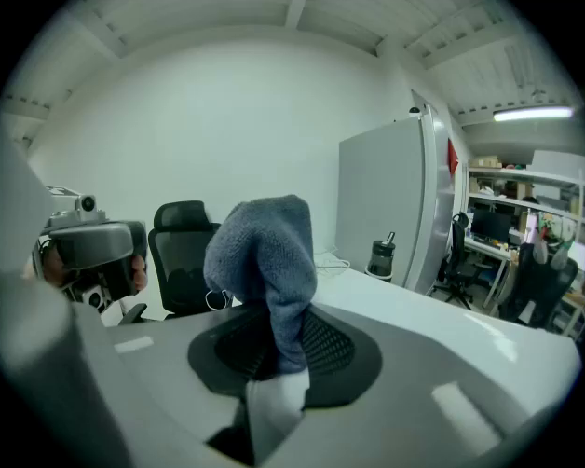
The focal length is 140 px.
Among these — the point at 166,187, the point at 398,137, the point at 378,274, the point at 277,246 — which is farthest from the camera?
the point at 166,187

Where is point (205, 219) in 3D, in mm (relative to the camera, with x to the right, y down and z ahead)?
(-492, -81, 715)

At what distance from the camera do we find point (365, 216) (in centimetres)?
67.0

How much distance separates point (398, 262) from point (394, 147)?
49.0 centimetres

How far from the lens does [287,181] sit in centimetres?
85.0

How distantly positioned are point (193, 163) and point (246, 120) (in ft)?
1.368

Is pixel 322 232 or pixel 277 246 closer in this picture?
pixel 277 246

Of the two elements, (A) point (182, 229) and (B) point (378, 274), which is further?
(A) point (182, 229)

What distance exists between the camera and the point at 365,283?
0.195 metres

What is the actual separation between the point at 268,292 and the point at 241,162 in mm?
867

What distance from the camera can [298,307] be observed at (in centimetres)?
8.7

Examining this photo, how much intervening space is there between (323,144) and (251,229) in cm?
99.1

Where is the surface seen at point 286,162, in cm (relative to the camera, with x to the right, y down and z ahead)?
(-3.7, -44.6, 81.9)

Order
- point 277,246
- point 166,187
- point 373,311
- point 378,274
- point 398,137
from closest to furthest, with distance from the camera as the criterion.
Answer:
point 277,246
point 373,311
point 378,274
point 398,137
point 166,187

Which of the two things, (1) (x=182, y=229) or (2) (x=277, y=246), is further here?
(1) (x=182, y=229)

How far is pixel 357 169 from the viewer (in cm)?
67.2

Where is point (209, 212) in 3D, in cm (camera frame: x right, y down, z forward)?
(-51.7, -13.5, 78.8)

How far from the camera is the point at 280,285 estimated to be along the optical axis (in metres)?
0.083

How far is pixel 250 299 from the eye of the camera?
0.096m

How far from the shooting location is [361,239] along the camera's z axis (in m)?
0.708

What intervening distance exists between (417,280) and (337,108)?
1.151m

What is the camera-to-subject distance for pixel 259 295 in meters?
0.096

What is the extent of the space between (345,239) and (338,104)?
969mm
